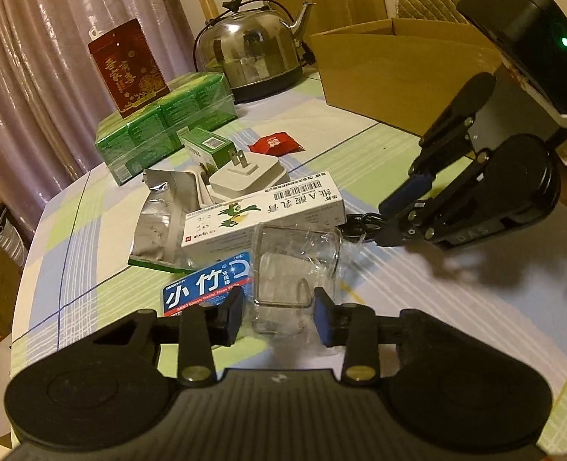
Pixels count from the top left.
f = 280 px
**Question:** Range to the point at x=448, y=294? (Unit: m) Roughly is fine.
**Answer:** 0.17

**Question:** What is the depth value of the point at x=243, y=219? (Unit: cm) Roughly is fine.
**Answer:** 20

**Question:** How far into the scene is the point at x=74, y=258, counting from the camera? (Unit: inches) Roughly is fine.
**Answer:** 13

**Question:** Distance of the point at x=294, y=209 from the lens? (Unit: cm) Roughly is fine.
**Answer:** 20

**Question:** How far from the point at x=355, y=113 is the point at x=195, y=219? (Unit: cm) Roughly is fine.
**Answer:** 30

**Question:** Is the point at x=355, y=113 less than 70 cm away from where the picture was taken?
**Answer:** Yes.

